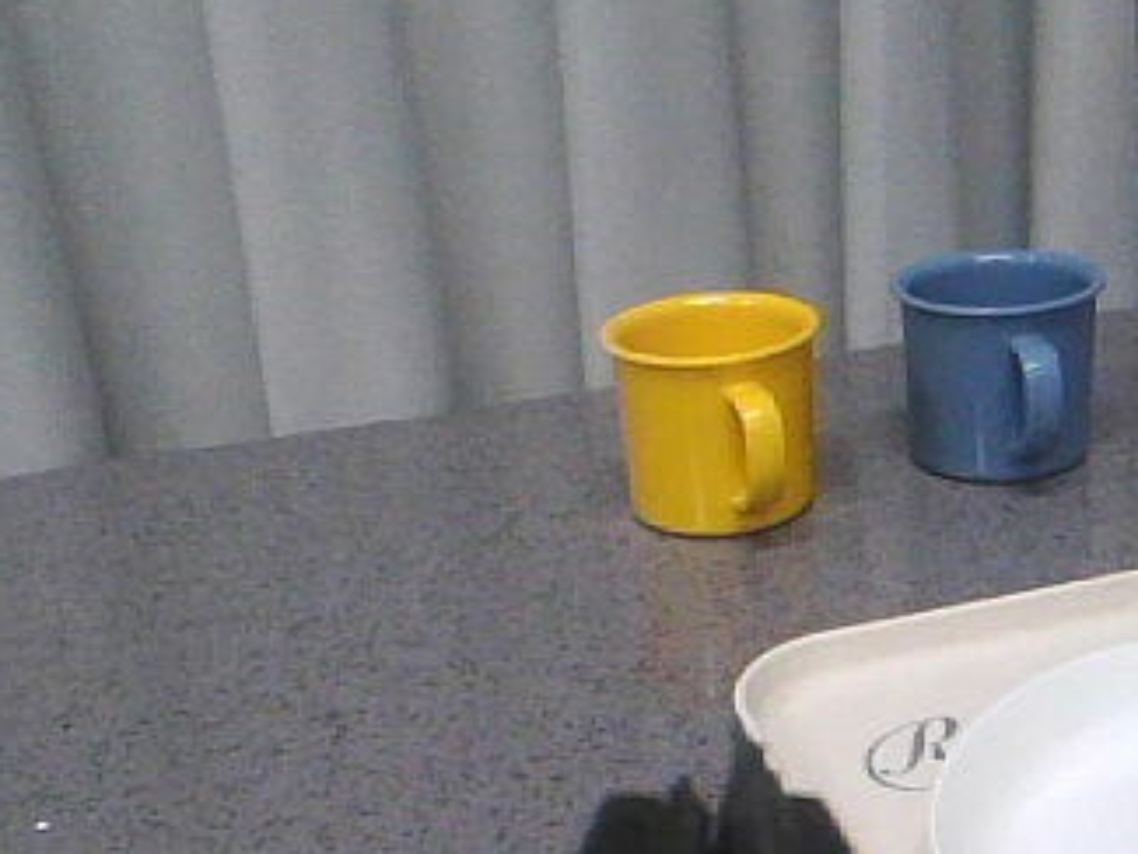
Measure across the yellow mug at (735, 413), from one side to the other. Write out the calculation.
Actual size ≈ 6.8 cm
Edges: (621, 413), (814, 413)
Apparent size = 814 − 621 = 193 px
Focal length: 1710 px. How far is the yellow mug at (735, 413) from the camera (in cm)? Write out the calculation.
Distance = focal length × actual size / apparent size = 1710 × 6.8 / 193 = 60.2 cm
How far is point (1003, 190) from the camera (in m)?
0.80
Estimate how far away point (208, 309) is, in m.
0.73
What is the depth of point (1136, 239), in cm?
82.3
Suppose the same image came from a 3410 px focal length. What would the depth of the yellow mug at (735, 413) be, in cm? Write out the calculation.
Distance = focal length × actual size / apparent size = 3410 × 6.8 / 193 = 120.1 cm
